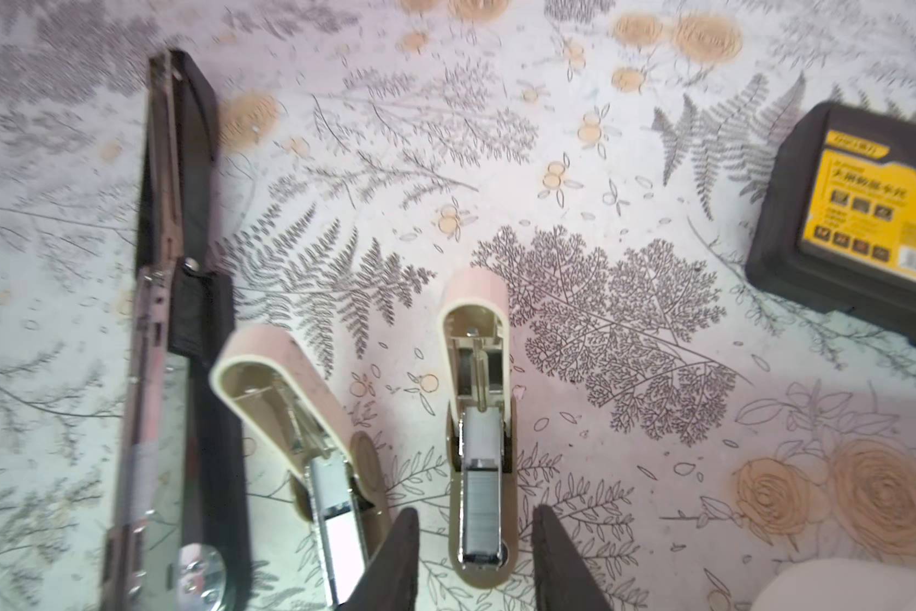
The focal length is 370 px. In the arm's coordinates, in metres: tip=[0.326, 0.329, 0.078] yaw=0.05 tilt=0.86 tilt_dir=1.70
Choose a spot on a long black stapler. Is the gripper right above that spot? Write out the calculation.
Long black stapler: pixel (179, 340)
Where the gripper would land: (482, 512)
Offset right in the picture ≈ -0.131 m
Offset up in the picture ≈ 0.064 m
Picture right, in the arm's axes = (cos(yaw), sin(yaw)) = (cos(0.05), sin(0.05)) = (0.999, 0.050)
Picture up, in the arm's axes = (-sin(yaw), cos(yaw)) = (-0.050, 0.999)
Move = offset right × picture right + offset up × picture up = -0.131 × (0.999, 0.050) + 0.064 × (-0.050, 0.999) = (-0.134, 0.057) m
Goal = tip + move = (0.326, 0.329) + (-0.134, 0.057) = (0.192, 0.386) m
Distance to move = √((-0.134)² + 0.057²) = 0.146 m
Lined up (within 0.02 m)? 0.146 ≥ 0.02, so no
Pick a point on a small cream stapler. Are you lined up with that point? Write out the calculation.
Small cream stapler: pixel (477, 397)
Where the gripper would land: (482, 512)
Offset right in the picture ≈ -0.001 m
Offset up in the picture ≈ 0.038 m
Picture right, in the arm's axes = (cos(yaw), sin(yaw)) = (cos(0.05), sin(0.05)) = (0.999, 0.050)
Picture up, in the arm's axes = (-sin(yaw), cos(yaw)) = (-0.050, 0.999)
Move = offset right × picture right + offset up × picture up = -0.001 × (0.999, 0.050) + 0.038 × (-0.050, 0.999) = (-0.003, 0.038) m
Goal = tip + move = (0.326, 0.329) + (-0.003, 0.038) = (0.323, 0.367) m
Distance to move = √((-0.003)² + 0.038²) = 0.038 m
Lined up (within 0.02 m)? 0.038 ≥ 0.02, so no
